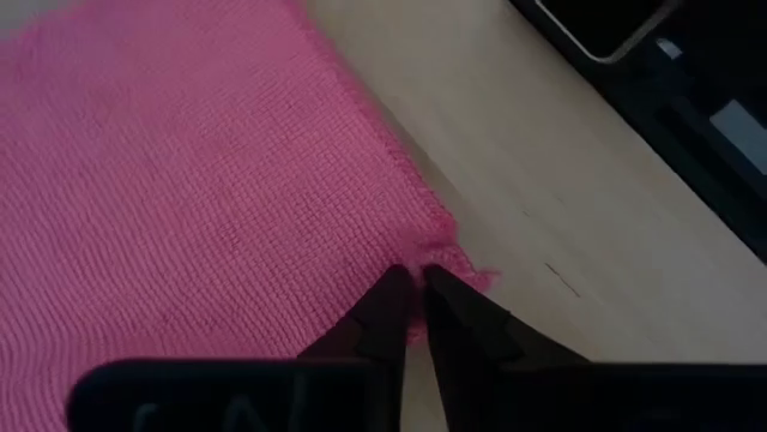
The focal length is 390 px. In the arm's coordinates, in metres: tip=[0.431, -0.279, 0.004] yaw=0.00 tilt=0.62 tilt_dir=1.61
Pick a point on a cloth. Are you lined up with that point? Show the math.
Cloth: pixel (217, 202)
Where the gripper would land, going straight down: (422, 287)
Offset right in the picture ≈ -0.059 m
Offset up in the picture ≈ 0.024 m
Picture right, in the arm's axes = (cos(yaw), sin(yaw)) = (cos(0.00), sin(0.00)) = (1.000, 0.000)
Picture up, in the arm's axes = (-sin(yaw), cos(yaw)) = (0.000, 1.000)
Move = offset right × picture right + offset up × picture up = -0.059 × (1.000, 0.000) + 0.024 × (0.000, 1.000) = (-0.059, 0.024) m
New position = tip + move = (0.431, -0.279) + (-0.059, 0.024) = (0.372, -0.255) m
Distance to move = √((-0.059)² + 0.024²) = 0.064 m
Lined up (within 0.02 m)? 0.064 ≥ 0.02, so no
